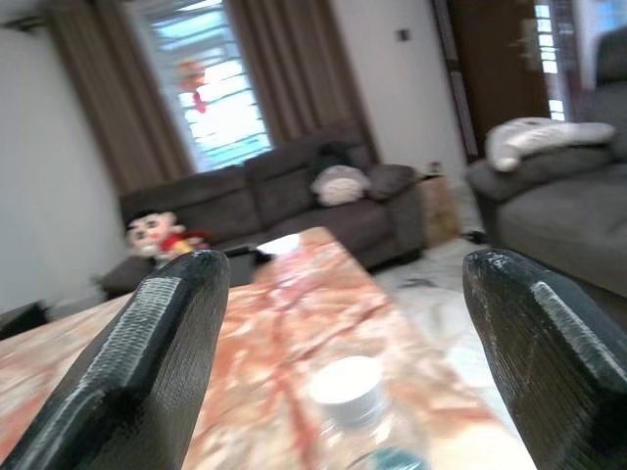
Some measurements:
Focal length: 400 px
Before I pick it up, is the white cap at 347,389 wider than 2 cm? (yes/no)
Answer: Yes
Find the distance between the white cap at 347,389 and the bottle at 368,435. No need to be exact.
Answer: I'd say 2 cm.
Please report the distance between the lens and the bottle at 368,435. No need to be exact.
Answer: 17 cm, roughly.
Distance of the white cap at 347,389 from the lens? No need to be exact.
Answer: About 17 cm.
